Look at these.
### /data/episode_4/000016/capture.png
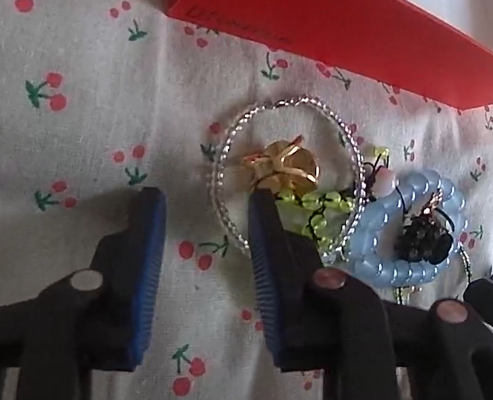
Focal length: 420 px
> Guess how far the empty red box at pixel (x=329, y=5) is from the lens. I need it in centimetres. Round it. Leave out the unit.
11
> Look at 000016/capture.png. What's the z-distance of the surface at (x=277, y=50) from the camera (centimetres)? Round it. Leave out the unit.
15
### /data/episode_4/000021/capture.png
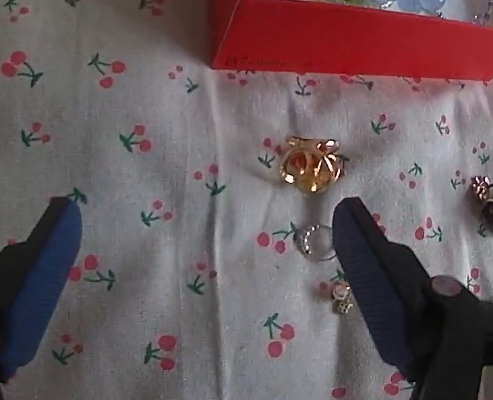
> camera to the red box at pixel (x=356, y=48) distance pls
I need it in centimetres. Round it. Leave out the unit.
17
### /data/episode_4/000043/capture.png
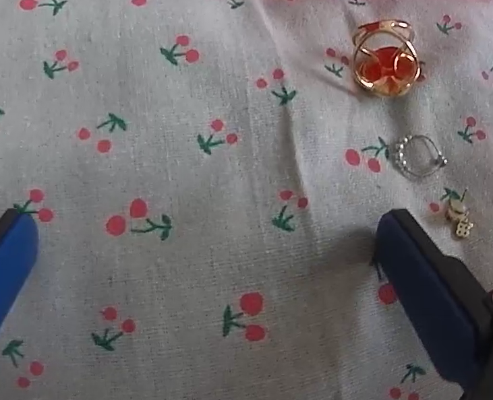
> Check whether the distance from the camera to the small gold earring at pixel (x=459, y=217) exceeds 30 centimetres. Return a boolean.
false
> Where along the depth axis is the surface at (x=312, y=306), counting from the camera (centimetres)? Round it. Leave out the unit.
11
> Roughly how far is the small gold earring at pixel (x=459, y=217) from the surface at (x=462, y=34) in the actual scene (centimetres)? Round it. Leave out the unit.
8
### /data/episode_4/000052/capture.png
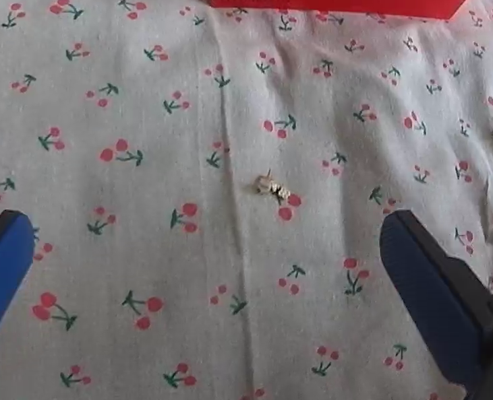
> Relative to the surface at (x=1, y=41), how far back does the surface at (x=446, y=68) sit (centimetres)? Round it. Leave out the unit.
6
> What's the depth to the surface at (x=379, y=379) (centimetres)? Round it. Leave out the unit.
16
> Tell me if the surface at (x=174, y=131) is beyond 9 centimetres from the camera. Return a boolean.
true
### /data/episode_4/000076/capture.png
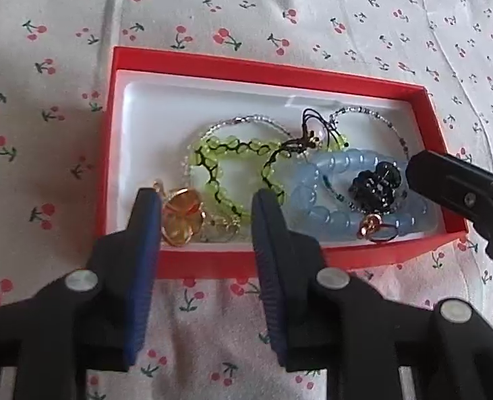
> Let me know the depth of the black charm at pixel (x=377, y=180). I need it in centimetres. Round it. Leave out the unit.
20
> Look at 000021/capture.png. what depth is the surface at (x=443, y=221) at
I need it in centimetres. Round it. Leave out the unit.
19
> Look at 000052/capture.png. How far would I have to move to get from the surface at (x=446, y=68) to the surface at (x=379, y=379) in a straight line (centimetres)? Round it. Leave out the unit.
19
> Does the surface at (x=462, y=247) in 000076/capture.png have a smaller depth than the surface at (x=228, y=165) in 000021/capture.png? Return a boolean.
false
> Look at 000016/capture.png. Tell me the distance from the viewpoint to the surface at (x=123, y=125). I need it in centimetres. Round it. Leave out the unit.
11
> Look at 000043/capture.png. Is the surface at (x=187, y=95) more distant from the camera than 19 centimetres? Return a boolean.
false
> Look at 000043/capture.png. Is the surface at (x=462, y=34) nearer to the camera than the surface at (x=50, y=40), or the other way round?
surface at (x=50, y=40)
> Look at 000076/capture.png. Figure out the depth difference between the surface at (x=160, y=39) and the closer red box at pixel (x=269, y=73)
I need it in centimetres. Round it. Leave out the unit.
4
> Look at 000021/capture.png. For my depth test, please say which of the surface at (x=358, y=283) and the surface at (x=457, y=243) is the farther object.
surface at (x=457, y=243)
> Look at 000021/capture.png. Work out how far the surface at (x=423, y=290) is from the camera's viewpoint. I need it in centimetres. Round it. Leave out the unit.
8
